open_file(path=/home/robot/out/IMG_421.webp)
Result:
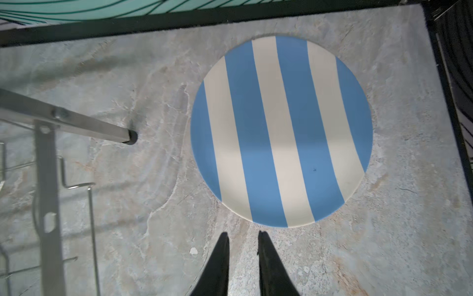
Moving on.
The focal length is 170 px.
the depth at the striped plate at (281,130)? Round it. Relative to the camera, the striped plate at (281,130) sits at a depth of 20 cm.
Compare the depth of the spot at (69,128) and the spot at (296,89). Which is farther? Between the spot at (296,89) and the spot at (69,128), the one that lies farther from the camera is the spot at (296,89).
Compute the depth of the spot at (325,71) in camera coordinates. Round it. Along the camera's viewing axis, the spot at (325,71) is 20 cm out.
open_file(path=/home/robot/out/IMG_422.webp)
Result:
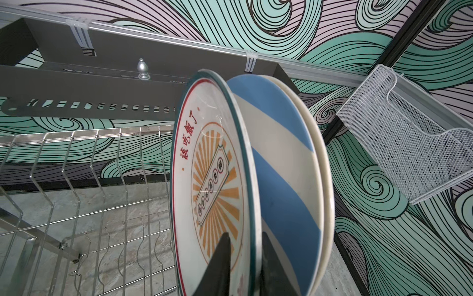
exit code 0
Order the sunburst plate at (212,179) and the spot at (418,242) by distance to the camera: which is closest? Of the two, the sunburst plate at (212,179) and the spot at (418,242), the one nearest the camera is the sunburst plate at (212,179).
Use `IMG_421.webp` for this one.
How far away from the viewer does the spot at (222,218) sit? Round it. From the lens, the spot at (222,218) is about 18 cm away.
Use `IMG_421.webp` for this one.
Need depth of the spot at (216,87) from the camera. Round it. From the lens, the spot at (216,87) is about 19 cm away.
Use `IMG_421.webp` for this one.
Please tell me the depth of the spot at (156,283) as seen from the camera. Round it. From the lens, the spot at (156,283) is about 18 cm away.
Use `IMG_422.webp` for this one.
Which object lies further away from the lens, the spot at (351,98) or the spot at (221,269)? Between the spot at (221,269) and the spot at (351,98), the one that lies farther from the camera is the spot at (351,98).
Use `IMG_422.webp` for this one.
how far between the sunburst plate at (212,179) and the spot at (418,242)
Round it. The vector from the sunburst plate at (212,179) to the spot at (418,242) has a length of 56 cm.
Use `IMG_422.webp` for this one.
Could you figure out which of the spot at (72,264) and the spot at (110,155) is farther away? Measured from the camera, the farther of the spot at (72,264) and the spot at (110,155) is the spot at (110,155).
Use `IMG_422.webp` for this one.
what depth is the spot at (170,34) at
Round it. Looking through the camera, the spot at (170,34) is about 31 cm away.
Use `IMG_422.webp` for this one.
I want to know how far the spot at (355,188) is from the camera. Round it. Measured from the camera, the spot at (355,188) is 55 cm away.
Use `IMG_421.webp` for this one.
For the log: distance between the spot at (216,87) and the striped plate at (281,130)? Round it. Going straight from the spot at (216,87) to the striped plate at (281,130) covers 9 cm.
